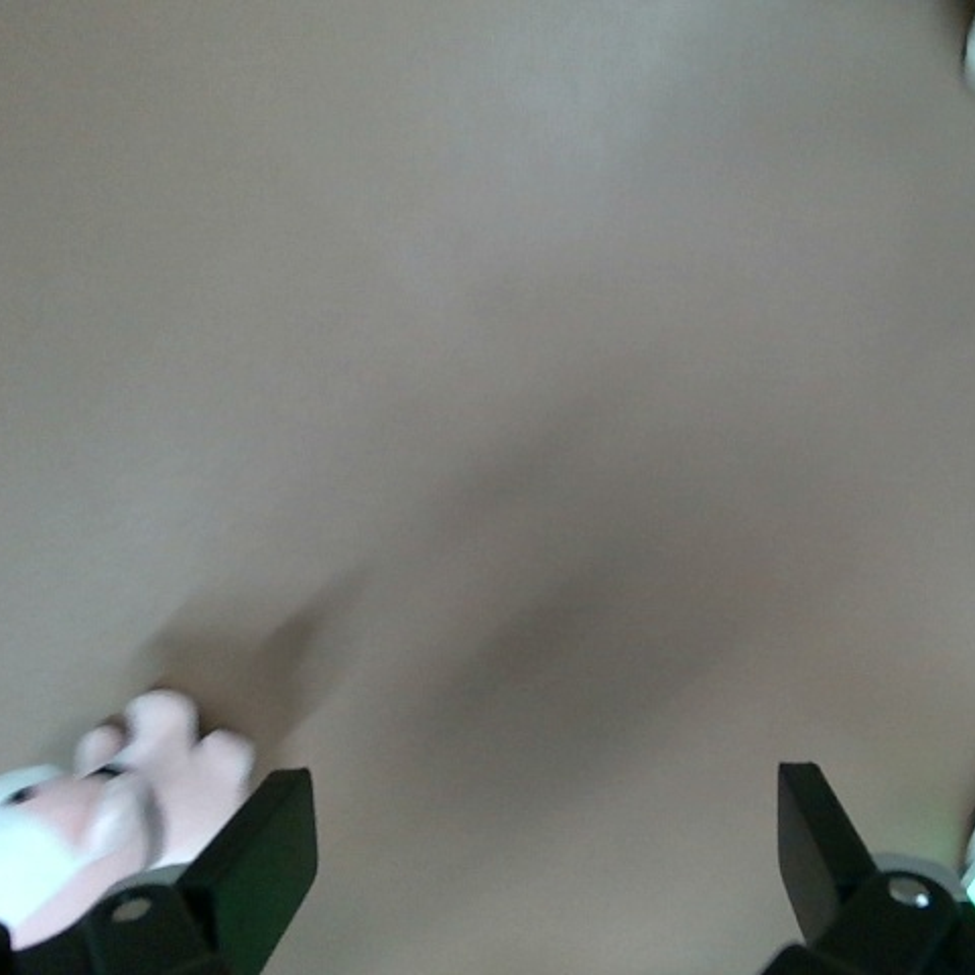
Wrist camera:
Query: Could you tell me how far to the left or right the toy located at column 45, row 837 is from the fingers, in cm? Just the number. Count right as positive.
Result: -29.5
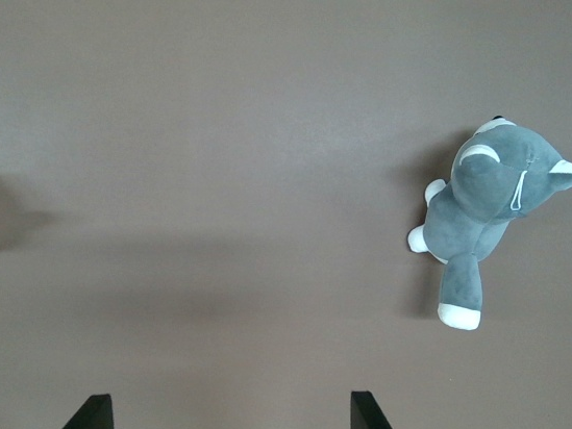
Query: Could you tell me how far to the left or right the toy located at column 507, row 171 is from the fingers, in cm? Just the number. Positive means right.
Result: 29.1
